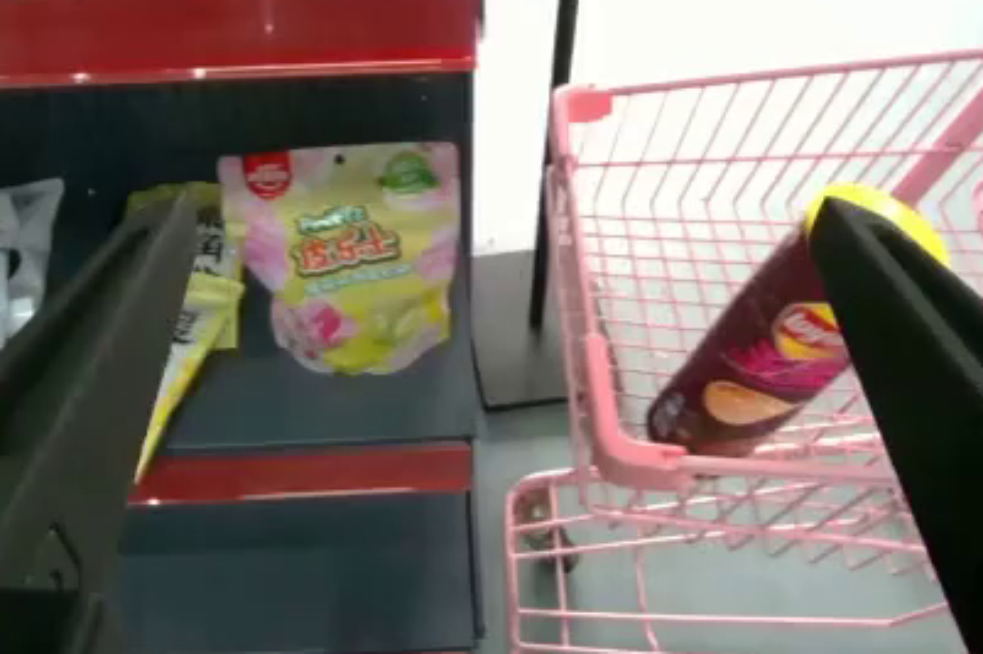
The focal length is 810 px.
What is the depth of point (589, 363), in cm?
43.6
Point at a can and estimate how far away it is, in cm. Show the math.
Location: (770, 356)
Opposite edges: (743, 286), (837, 376)
Size in the image = √((837 − 743)² + (376 − 286)²) = 130 px
Physical size ≈ 6.8 cm
Depth = focal length × physical size / size in the image = 810 × 6.8 / 130 = 42.4 cm
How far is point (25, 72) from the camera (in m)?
0.334
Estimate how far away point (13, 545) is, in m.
0.069
